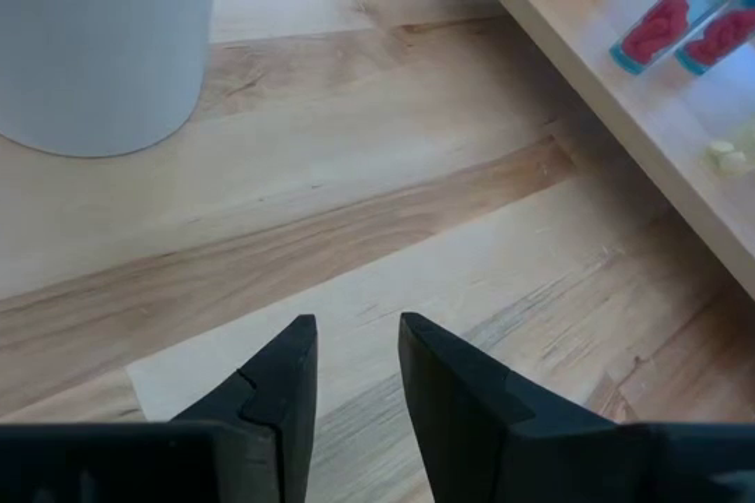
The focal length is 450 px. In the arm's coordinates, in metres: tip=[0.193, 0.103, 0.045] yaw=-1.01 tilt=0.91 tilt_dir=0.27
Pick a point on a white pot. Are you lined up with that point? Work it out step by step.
White pot: pixel (77, 70)
Spot straight below the gripper: (291, 383)
Gap right in the image ≈ -0.081 m
Gap up in the image ≈ 0.073 m
Image right, in the arm's axes = (cos(yaw), sin(yaw)) = (cos(-1.01), sin(-1.01)) = (0.532, -0.847)
Image up, in the arm's axes = (-sin(yaw), cos(yaw)) = (0.847, 0.532)
Move = gap right * image right + gap up * image up = -0.081 * (0.532, -0.847) + 0.073 * (0.847, 0.532) = (0.019, 0.107) m
Goal = tip + move = (0.193, 0.103) + (0.019, 0.107) = (0.212, 0.210) m
Length of the move = sqrt(0.019^2 + 0.107^2) = 0.109 m
Lined up (within 0.02 m)? 0.109 >= 0.02, so no
